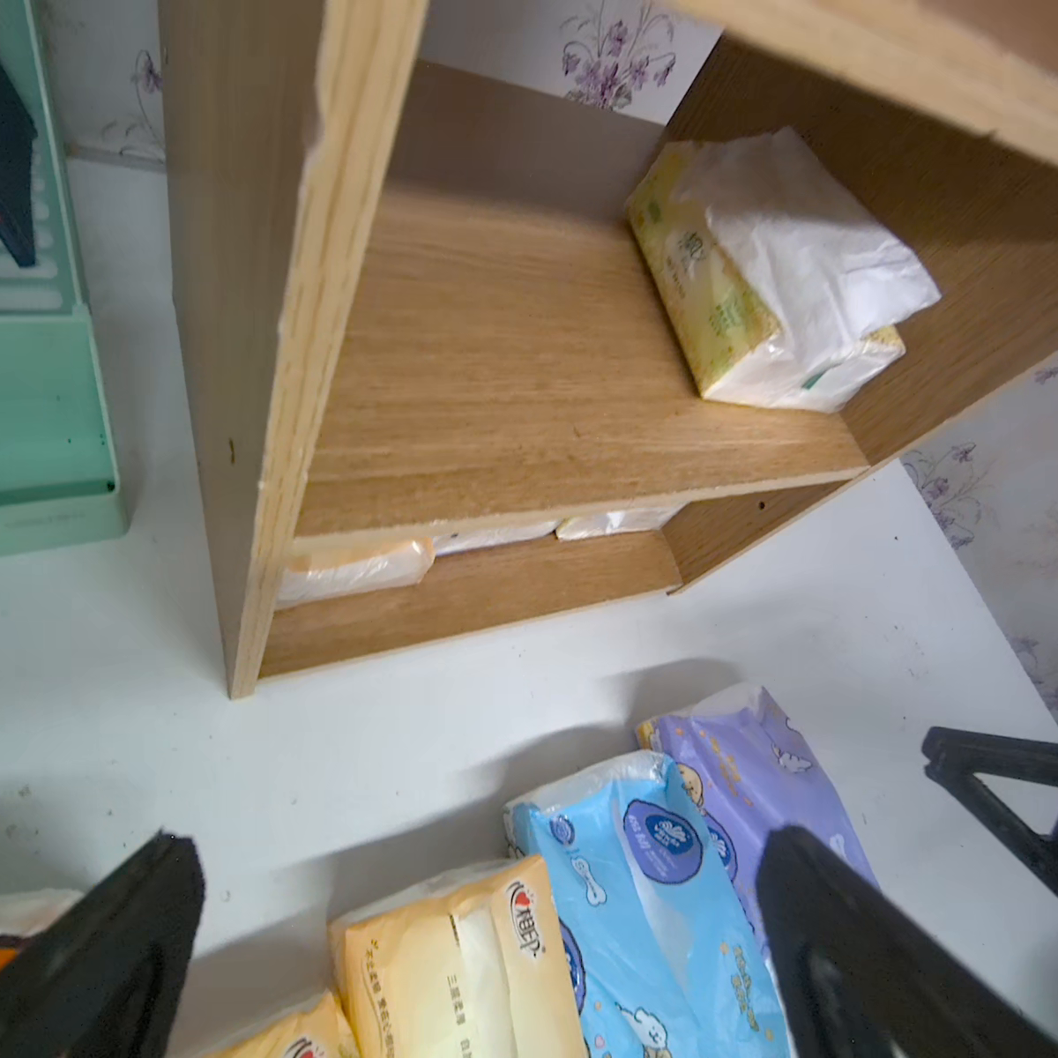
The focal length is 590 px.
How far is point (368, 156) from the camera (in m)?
0.080
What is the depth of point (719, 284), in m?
0.266
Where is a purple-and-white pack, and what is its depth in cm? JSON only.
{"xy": [756, 780], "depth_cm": 34.2}
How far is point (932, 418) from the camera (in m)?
0.288
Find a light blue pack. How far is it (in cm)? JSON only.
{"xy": [674, 986], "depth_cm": 27.6}
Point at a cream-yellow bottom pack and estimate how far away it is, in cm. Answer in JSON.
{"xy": [450, 957], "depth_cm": 25.0}
